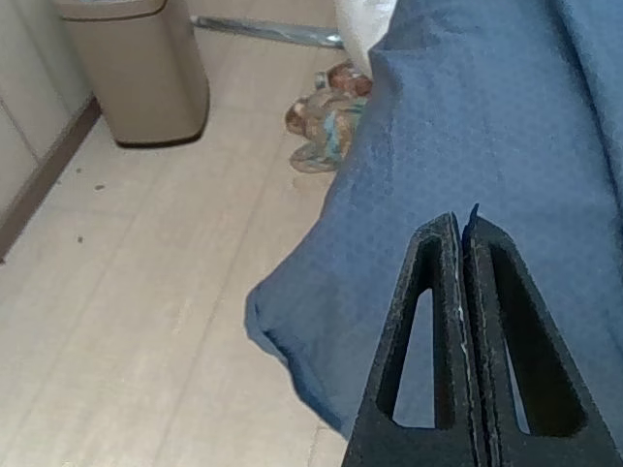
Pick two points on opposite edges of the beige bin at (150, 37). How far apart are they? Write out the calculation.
True size ≈ 20.1 cm
Opposite edges: (81, 57), (191, 26)
Apparent size = √((191 − 81)² + (57 − 26)²) = 114 px
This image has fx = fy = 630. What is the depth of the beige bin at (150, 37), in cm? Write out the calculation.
Distance = focal length × true size / apparent size = 630 × 20.1 / 114 = 111.1 cm
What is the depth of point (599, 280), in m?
0.328
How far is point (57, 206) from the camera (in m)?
1.189
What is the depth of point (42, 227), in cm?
115.8
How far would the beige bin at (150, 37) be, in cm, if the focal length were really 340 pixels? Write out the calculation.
Distance = focal length × true size / apparent size = 340 × 20.1 / 114 = 59.9 cm
